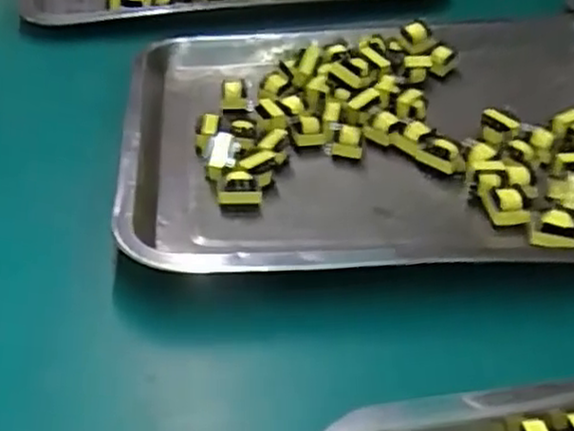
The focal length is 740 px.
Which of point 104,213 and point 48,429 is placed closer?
point 48,429

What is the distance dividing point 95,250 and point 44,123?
17.9cm

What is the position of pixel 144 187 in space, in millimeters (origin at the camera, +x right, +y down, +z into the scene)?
(-103, -20, 526)

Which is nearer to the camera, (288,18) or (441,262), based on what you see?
(441,262)

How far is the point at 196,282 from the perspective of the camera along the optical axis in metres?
0.37

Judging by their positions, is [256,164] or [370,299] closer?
[370,299]

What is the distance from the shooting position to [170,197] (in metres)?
0.45

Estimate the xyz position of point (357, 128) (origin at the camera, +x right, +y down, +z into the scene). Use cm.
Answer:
(4.6, -5.9, 50.8)

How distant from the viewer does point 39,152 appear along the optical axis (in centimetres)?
52.0

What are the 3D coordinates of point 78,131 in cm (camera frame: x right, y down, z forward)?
(-15.8, -6.3, 54.7)

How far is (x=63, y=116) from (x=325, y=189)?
228 mm

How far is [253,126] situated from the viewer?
49.2cm

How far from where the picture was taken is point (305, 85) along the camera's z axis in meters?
0.54

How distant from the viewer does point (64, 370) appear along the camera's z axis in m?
0.35

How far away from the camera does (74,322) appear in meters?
0.37

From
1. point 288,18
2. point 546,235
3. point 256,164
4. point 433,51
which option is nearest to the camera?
point 546,235

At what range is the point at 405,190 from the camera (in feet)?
1.55

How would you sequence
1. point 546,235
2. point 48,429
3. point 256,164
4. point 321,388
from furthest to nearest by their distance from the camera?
1. point 256,164
2. point 546,235
3. point 321,388
4. point 48,429

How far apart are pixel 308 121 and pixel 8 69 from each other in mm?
279

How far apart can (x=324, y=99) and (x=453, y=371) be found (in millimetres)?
218

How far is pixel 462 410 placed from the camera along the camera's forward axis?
32.7 cm

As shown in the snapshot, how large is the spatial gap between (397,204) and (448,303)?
8.7cm

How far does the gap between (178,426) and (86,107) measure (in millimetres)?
326
